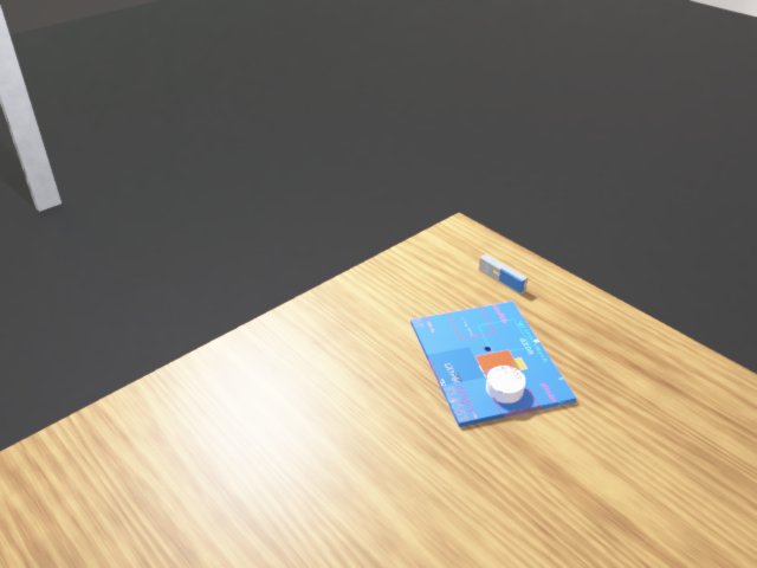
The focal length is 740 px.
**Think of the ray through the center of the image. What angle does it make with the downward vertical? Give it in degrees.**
52 degrees

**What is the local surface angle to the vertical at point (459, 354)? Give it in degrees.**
90 degrees

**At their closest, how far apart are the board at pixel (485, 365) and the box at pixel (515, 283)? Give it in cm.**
2.8 cm

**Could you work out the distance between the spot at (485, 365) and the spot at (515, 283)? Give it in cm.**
18.2 cm

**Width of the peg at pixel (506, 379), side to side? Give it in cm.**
4.9 cm

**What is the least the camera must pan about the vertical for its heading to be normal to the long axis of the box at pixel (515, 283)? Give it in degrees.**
48 degrees

